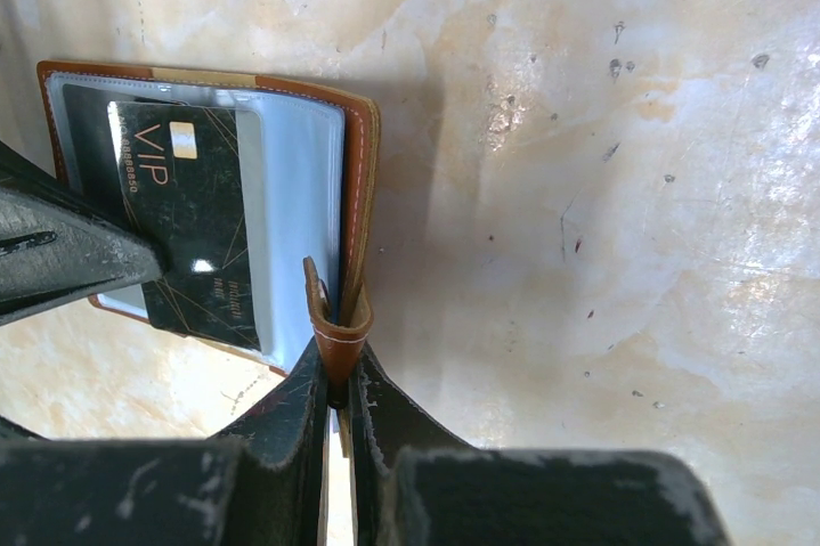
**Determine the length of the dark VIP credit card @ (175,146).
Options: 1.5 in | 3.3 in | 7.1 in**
3.3 in

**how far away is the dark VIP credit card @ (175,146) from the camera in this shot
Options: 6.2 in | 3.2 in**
6.2 in

